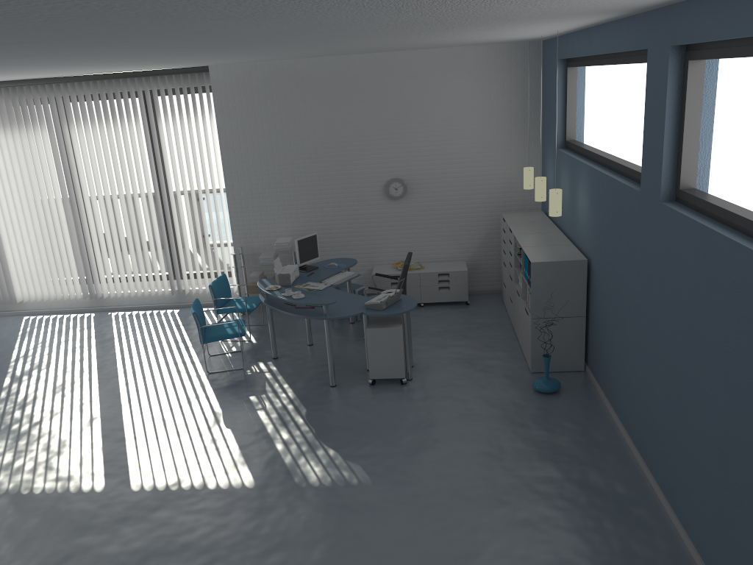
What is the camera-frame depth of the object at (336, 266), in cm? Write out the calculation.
Opposite edges: (324, 265), (346, 267)
Physical size across the view ≈ 26.2 cm
Size in pixels = √((346 − 324)² + (267 − 265)²) = 22 px
Focal length ≈ 650 px
Distance = focal length × physical size / size in pixels = 650 × 26.2 / 22 = 774.1 cm
